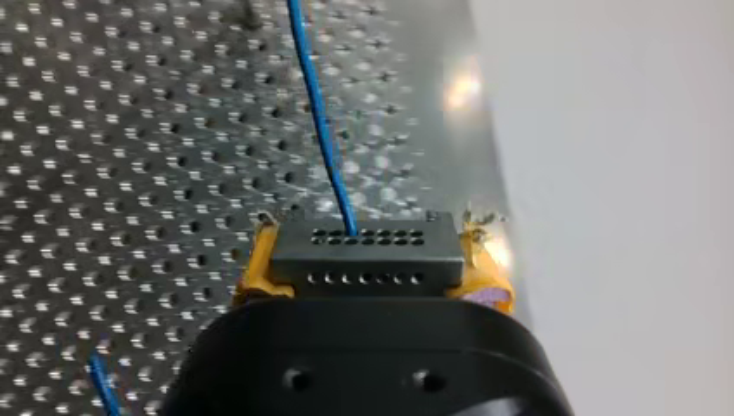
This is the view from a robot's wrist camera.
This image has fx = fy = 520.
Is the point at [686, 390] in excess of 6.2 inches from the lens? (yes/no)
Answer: Yes
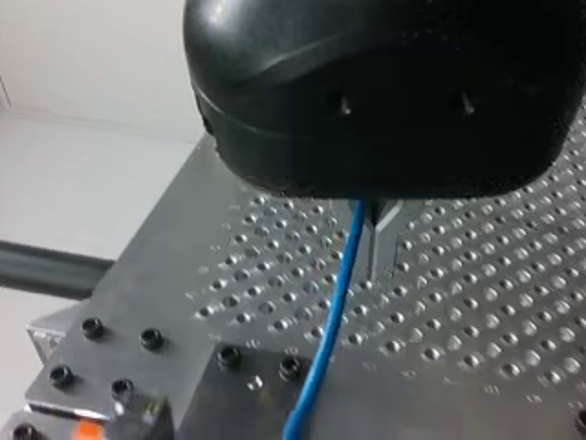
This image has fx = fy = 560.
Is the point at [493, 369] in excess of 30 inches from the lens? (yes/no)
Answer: No
